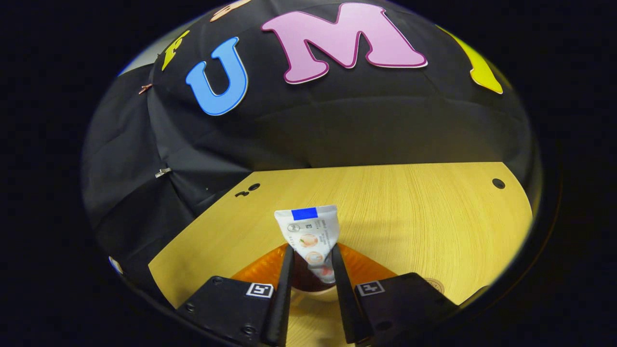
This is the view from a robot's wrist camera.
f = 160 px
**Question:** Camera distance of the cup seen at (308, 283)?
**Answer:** About 4.9 inches.

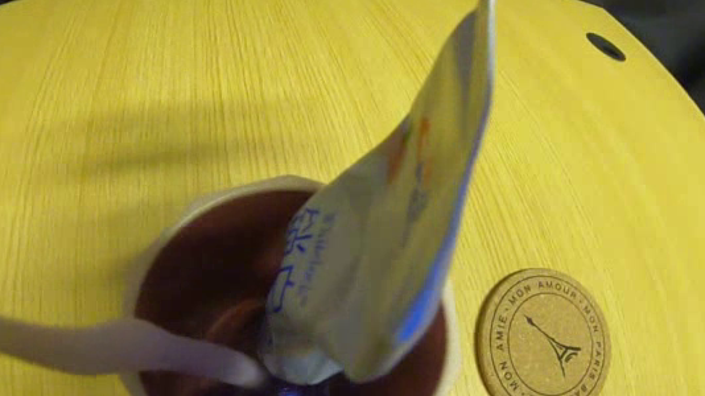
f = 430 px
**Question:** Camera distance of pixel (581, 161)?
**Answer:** About 11.2 inches.

